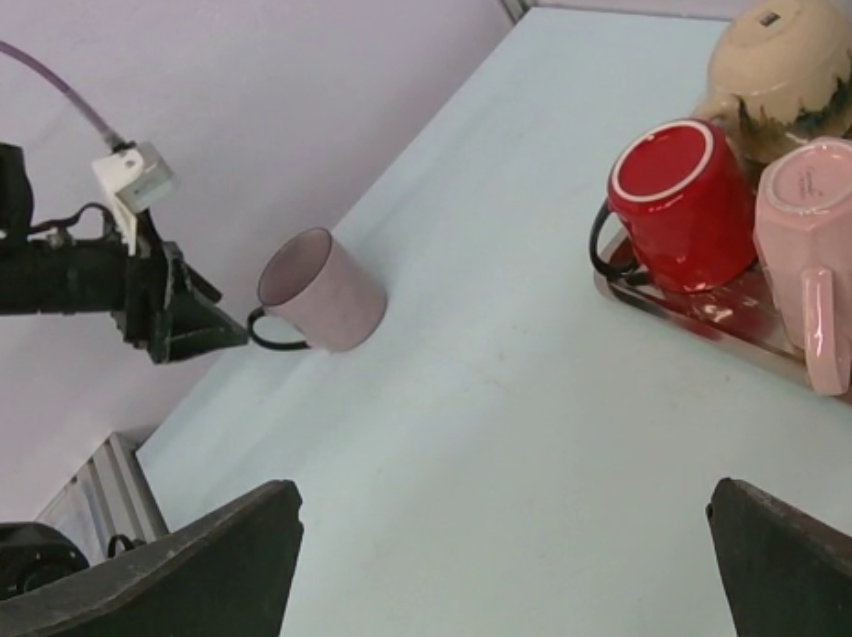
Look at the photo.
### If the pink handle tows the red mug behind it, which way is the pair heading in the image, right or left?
right

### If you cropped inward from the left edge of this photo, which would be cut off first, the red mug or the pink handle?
the red mug

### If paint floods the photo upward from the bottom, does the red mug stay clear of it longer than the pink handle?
yes

